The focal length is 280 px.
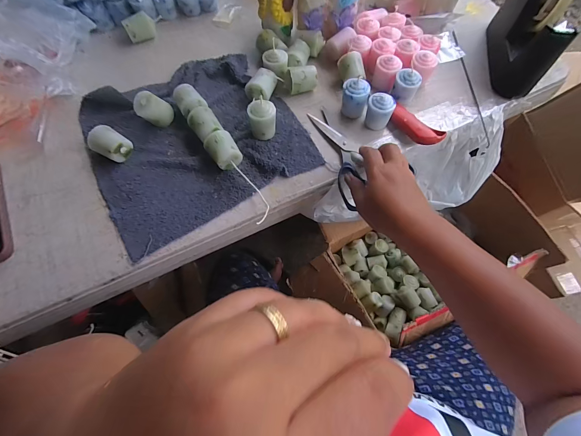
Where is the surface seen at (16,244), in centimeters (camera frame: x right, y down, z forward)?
(-33.3, 3.3, 35.4)

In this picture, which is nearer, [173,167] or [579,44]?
[173,167]

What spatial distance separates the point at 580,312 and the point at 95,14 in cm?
166.4

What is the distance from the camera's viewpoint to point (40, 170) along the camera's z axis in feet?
1.333

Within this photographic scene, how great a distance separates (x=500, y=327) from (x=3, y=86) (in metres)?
0.704

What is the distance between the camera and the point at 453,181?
0.537 meters

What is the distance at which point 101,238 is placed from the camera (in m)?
0.360

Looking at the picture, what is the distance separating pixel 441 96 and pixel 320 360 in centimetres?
50.2

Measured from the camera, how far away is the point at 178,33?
0.532 metres

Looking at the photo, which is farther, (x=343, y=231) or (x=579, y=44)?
(x=579, y=44)

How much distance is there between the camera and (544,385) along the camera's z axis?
9.22 inches

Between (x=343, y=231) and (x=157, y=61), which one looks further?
(x=343, y=231)

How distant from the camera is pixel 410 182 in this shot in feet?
1.048

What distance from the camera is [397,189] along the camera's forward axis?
1.011 feet

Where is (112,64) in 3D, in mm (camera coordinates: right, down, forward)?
(-296, -254, 485)

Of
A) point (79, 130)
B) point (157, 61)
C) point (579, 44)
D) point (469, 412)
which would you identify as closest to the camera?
point (469, 412)

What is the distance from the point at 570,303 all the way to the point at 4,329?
61.48 inches

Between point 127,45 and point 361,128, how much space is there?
43.5cm

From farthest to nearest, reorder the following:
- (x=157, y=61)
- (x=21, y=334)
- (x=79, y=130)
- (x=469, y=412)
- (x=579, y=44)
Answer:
(x=579, y=44) > (x=157, y=61) > (x=79, y=130) > (x=469, y=412) > (x=21, y=334)

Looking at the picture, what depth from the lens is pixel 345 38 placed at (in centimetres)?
46.5

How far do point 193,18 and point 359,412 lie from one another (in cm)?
66.6

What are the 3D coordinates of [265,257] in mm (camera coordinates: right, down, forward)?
(-96, 152, 1100)

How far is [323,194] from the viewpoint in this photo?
1.334ft
